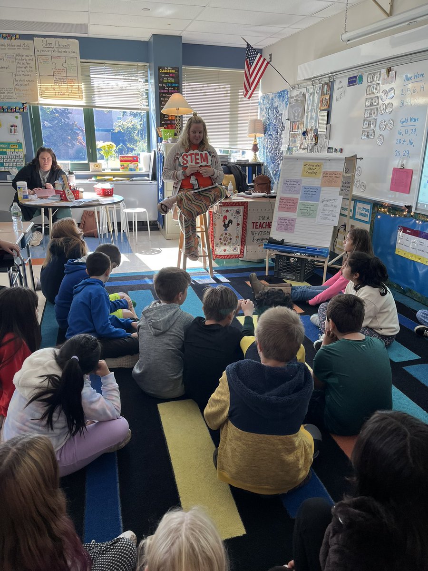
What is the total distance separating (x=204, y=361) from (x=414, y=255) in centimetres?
273

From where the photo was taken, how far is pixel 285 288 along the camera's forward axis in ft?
12.2

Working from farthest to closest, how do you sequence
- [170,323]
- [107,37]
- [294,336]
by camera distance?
[107,37]
[170,323]
[294,336]

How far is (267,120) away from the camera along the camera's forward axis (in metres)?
6.61

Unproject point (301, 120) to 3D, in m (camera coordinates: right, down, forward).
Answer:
(1.18, -2.21, 5.52)

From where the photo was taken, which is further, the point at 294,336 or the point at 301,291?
the point at 301,291

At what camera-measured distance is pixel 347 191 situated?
4.69 m

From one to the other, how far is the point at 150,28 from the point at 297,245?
364 centimetres

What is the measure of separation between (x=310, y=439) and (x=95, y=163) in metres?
5.81

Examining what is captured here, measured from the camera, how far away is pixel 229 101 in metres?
6.88

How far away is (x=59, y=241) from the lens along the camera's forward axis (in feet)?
10.2

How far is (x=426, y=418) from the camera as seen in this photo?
2.23 metres

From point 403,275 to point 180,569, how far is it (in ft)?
12.8

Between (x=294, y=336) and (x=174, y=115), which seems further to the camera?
(x=174, y=115)

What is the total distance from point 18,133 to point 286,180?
407 cm

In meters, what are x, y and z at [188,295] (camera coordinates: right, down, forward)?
(-0.25, 0.09, 3.90)

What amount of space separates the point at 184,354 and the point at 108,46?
18.5ft

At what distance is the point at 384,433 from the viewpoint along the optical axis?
905 millimetres

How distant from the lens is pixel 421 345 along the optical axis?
309 centimetres

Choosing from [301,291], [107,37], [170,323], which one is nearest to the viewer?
[170,323]

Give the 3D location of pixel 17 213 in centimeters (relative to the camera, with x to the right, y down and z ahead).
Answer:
(-188, -69, 395)

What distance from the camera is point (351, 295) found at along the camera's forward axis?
208 cm

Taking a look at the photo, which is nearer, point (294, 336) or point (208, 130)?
point (294, 336)
